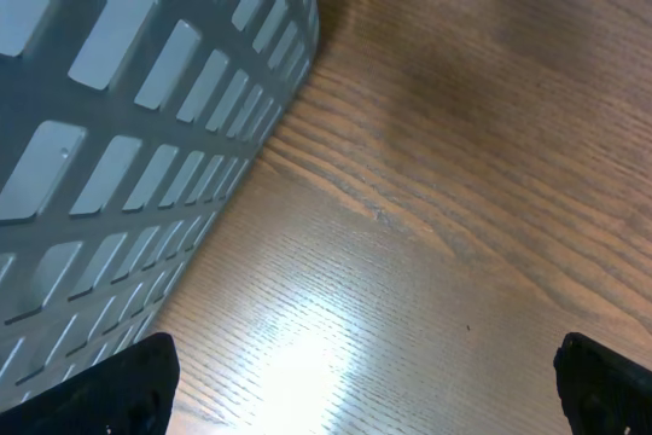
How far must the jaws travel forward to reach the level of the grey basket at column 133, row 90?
To be level with the grey basket at column 133, row 90, the gripper must still advance 3.7 centimetres.
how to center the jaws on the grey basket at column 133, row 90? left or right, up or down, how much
Depth aside, aligning with the grey basket at column 133, row 90 needs a move of 6.0 centimetres left and 5.7 centimetres up.
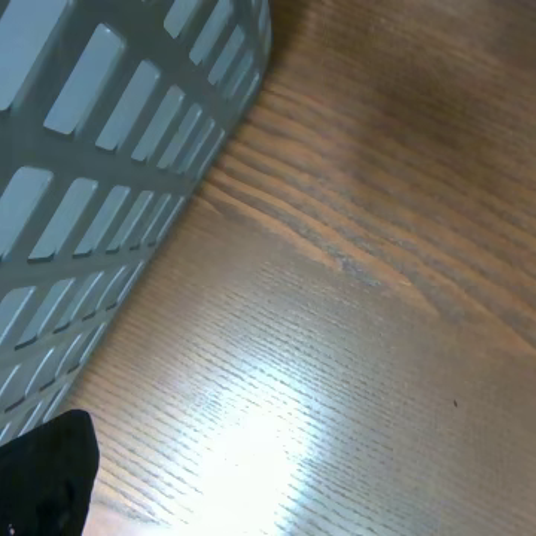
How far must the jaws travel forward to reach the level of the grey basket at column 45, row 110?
To be level with the grey basket at column 45, row 110, the gripper must still advance 3.7 centimetres.
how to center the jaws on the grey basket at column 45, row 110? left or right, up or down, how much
Depth aside, aligning with the grey basket at column 45, row 110 needs a move of 6.0 centimetres left and 5.7 centimetres up.
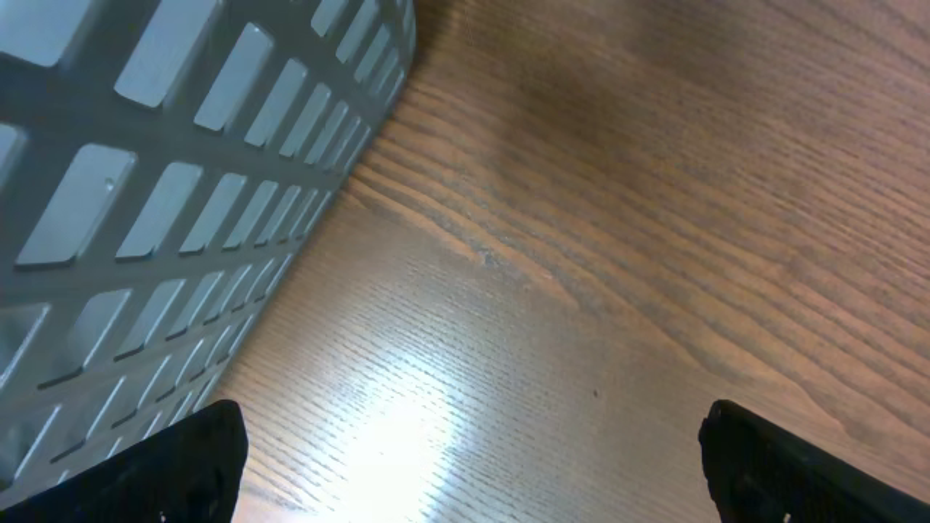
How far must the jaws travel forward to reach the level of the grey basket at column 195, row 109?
To be level with the grey basket at column 195, row 109, the gripper must still advance 3.8 centimetres.
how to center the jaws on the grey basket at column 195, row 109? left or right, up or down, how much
Depth aside, aligning with the grey basket at column 195, row 109 needs a move of 6.0 centimetres left and 5.7 centimetres up.
